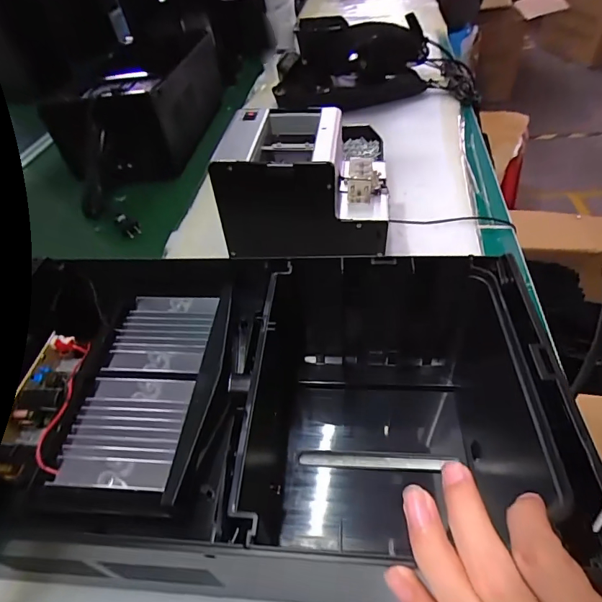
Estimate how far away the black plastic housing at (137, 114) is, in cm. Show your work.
Endpoints: (37, 104), (220, 103)
True size ≈ 34.8 cm
Size in pixels = √((220 - 37)² + (104 - 103)²) = 183 px
Focal length ≈ 420 px
Depth = focal length · true size / size in pixels = 420 · 34.8 / 183 = 79.9 cm
